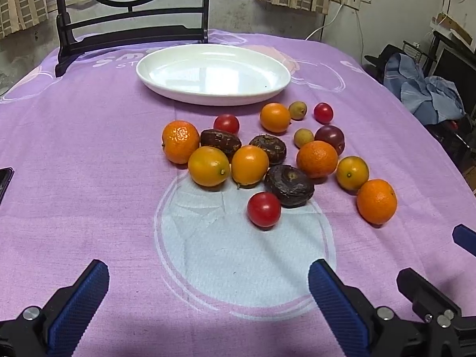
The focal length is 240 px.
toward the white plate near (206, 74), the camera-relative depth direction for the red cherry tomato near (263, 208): farther
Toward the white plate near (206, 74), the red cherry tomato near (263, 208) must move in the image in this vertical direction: up.
